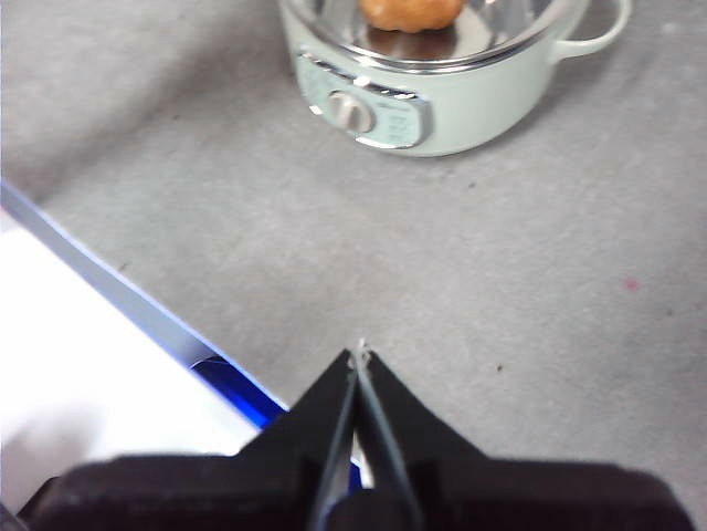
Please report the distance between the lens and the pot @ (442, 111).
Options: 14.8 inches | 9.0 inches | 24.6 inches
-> 14.8 inches
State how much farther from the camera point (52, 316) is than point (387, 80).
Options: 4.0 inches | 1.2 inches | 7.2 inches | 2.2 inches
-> 4.0 inches
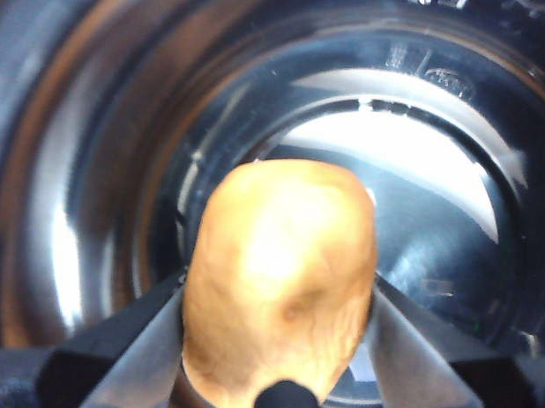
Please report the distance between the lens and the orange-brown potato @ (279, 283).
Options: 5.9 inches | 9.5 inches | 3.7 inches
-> 3.7 inches
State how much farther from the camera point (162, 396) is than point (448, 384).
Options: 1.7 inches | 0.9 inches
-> 0.9 inches
